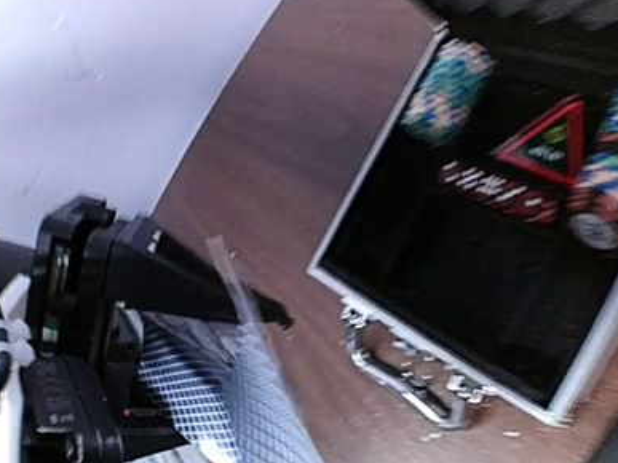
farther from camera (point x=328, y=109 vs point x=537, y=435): point x=328, y=109
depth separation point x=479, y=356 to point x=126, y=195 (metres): 0.440
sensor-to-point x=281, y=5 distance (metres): 0.635
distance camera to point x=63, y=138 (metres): 0.631
